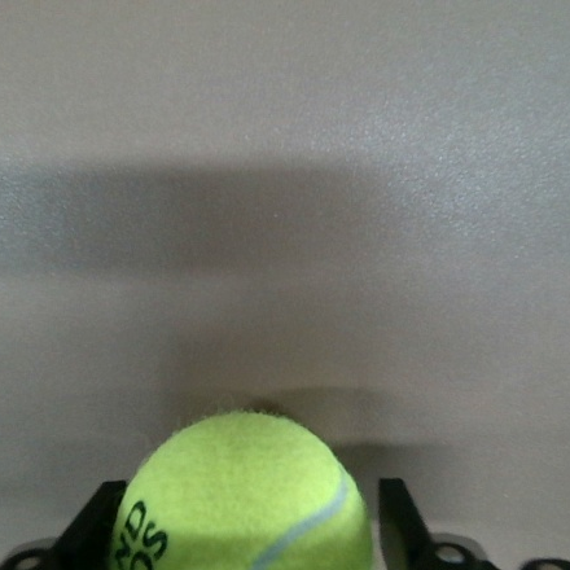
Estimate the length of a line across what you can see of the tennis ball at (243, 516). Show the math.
Physical size: about 5.5 cm
Edges: (118, 516), (367, 516)
Size in pixels = 367 - 118 = 249 px
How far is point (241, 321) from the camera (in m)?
0.145
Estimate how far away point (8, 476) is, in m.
0.160
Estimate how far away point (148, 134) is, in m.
0.135
